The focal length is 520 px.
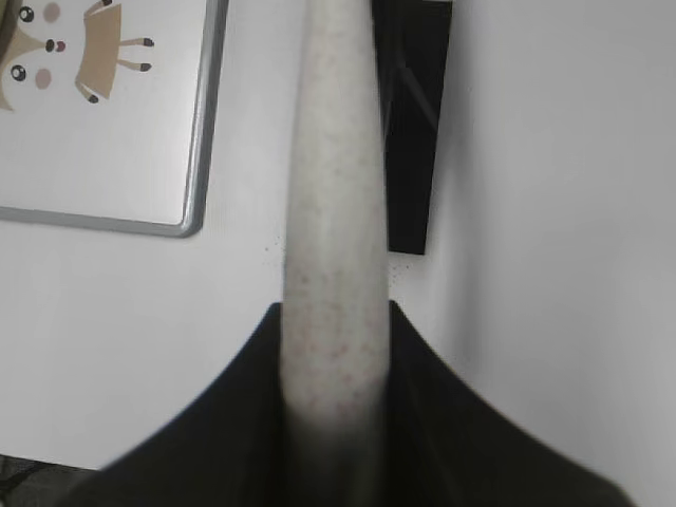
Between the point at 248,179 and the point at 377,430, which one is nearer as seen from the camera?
the point at 377,430

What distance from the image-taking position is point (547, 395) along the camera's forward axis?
0.31m

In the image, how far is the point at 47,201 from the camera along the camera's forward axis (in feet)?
1.09

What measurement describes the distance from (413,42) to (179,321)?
0.23m

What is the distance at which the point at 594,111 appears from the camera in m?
0.31

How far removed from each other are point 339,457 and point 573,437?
0.907 ft

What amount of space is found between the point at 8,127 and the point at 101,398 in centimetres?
18.3

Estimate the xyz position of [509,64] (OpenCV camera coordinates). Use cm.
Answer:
(10.2, -10.2, 31.4)

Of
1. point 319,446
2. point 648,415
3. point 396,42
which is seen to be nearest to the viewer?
point 319,446

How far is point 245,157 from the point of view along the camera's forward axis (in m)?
0.33

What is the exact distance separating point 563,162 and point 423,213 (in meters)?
0.09

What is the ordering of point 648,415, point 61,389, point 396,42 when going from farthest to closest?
point 61,389, point 648,415, point 396,42

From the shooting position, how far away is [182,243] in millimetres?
330

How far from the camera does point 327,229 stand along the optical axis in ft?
0.28

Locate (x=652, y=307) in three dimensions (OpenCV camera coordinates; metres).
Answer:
(0.183, 0.043, 0.306)

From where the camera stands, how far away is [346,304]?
8.6cm

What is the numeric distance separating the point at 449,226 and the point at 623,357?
12.7 centimetres

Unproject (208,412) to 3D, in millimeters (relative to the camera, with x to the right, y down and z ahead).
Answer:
(-19, 26, 76)

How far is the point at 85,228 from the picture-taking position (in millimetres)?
333

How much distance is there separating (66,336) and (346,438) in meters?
0.31

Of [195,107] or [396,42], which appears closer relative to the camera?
[396,42]

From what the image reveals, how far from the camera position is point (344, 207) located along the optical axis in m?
0.09
